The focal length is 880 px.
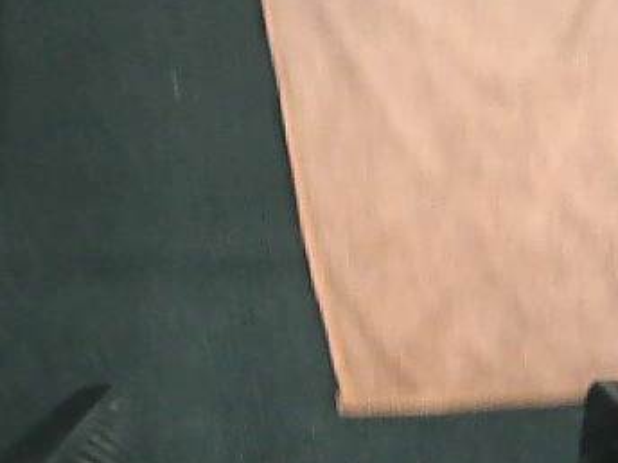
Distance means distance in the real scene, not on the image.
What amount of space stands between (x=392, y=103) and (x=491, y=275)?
0.11m

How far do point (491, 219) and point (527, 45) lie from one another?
0.14m

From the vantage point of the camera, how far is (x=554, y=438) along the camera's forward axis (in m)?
0.39

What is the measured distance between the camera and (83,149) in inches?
15.30

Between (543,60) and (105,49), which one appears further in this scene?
(543,60)

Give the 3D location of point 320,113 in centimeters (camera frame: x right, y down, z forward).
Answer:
(0.6, -5.9, 44.3)

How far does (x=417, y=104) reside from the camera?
46.7cm

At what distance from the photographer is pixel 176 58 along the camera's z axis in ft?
1.42

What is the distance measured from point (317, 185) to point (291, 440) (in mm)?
124

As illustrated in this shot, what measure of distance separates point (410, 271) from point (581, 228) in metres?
0.11

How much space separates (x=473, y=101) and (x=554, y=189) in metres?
0.07

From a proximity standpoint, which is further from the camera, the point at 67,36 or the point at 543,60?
the point at 543,60

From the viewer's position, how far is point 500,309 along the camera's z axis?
418 mm

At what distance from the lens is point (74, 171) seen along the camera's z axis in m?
0.38

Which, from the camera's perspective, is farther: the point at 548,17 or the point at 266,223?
the point at 548,17

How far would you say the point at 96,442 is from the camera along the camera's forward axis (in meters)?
0.10

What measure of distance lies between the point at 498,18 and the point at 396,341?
0.765 feet

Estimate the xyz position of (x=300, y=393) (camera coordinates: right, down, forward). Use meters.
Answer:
(-0.003, 0.066, 0.364)

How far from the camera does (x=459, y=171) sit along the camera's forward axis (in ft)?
1.49

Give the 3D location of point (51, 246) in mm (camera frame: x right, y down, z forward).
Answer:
(-103, 6, 361)

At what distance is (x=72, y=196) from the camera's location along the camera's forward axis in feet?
1.23
